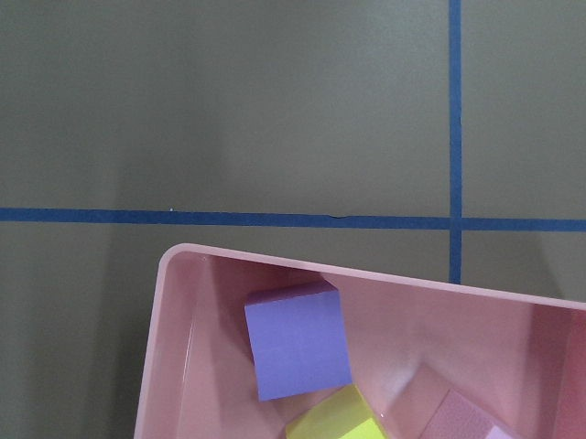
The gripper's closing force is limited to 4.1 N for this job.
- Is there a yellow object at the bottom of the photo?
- Yes, there is.
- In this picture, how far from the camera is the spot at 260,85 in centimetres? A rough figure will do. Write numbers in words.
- Thirty-three centimetres.
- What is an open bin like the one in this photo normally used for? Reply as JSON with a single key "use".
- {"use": "holding or storing items"}
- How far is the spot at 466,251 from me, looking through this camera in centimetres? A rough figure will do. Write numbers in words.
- Thirty-five centimetres.
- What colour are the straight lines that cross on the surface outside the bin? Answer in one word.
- Blue
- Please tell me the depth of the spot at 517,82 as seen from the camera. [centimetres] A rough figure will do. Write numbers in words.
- Thirty-five centimetres.
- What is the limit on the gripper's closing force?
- The gripper's closing force is limited to 4.1 N.
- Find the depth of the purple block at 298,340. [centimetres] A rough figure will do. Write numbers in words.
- Twenty-seven centimetres.
